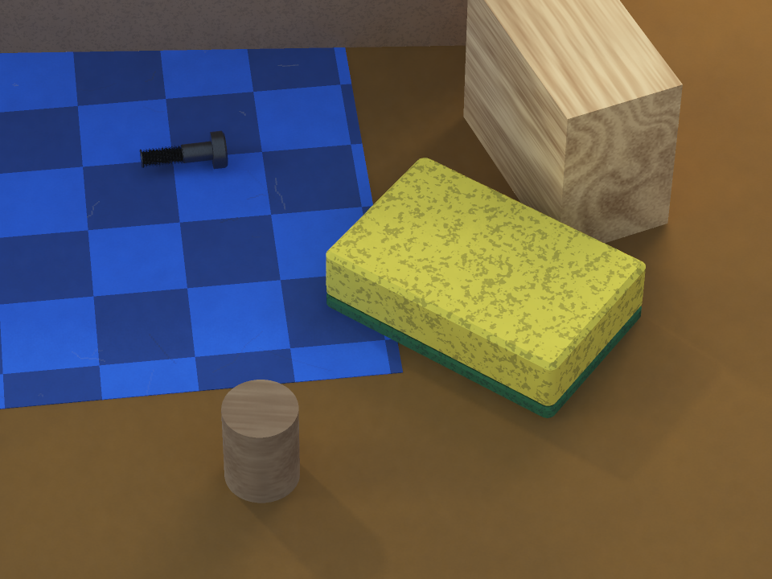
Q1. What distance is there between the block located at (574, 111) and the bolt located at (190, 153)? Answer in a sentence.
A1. The distance is about 169mm.

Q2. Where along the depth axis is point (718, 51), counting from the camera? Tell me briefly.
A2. Maybe 1258mm.

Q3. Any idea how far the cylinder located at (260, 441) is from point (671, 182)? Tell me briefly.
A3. ~214mm

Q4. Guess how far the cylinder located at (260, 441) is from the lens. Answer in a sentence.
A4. I'd estimate 1060mm.

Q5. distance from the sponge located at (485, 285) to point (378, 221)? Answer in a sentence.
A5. It comes to 53mm.

